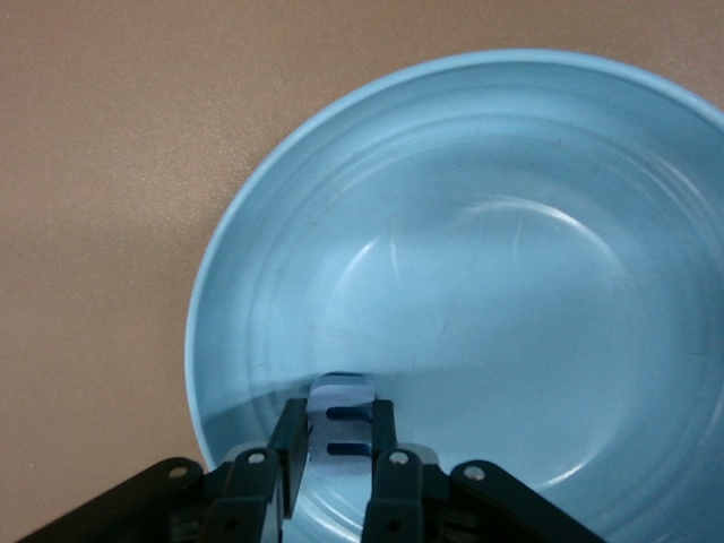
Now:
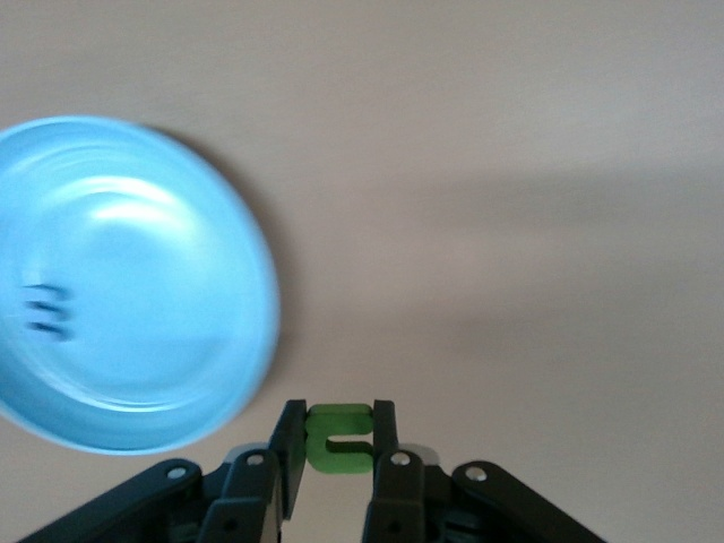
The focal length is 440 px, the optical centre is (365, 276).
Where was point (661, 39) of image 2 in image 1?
out of view
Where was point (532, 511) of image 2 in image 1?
on the gripper
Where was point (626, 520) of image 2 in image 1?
out of view
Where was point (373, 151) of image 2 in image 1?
out of view
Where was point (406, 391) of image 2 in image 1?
out of view
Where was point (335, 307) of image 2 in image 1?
out of view
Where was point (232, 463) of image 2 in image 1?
on the gripper
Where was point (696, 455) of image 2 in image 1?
out of view
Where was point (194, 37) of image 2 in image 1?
out of view
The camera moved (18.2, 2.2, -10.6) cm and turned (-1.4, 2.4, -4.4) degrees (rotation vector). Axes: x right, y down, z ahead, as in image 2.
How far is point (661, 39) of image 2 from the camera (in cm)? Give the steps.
Same point in image 1: out of view, so can't triangulate
Estimated depth ≈ 23.3 cm
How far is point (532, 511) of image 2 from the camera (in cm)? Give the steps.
Same point in image 1: it moves with the camera, so can't triangulate
Estimated depth ≈ 9.6 cm
